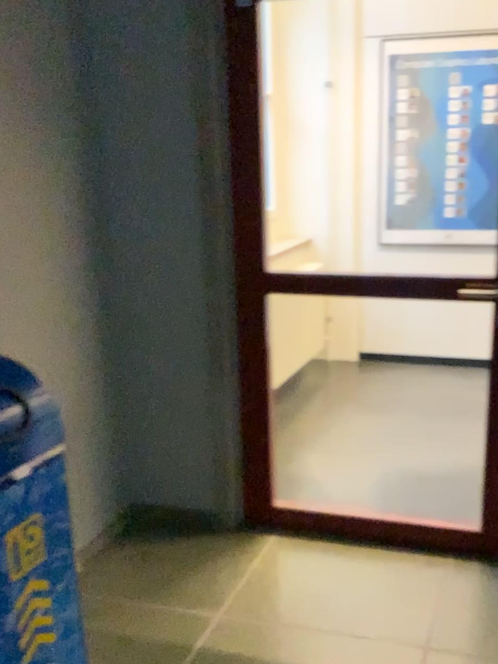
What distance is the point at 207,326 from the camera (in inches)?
134

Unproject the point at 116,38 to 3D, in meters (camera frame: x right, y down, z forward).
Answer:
(-0.48, -1.08, 3.23)

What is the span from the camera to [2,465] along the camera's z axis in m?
1.90

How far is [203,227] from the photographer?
3346 mm

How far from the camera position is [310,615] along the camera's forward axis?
9.49ft

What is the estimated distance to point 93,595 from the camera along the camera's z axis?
3.07 metres

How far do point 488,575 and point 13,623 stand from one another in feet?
6.01

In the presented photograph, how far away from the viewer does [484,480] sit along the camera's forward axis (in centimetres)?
315

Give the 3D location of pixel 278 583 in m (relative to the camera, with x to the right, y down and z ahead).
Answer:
(0.11, 0.94, 3.12)

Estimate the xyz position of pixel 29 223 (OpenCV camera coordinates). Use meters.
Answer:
(-0.73, -0.36, 2.90)

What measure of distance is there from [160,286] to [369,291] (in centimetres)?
84

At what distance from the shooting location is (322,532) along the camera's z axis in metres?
3.44

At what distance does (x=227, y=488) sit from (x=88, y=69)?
172 centimetres

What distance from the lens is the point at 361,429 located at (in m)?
4.81

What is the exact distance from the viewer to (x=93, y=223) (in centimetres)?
330

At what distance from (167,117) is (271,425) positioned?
6.53 ft
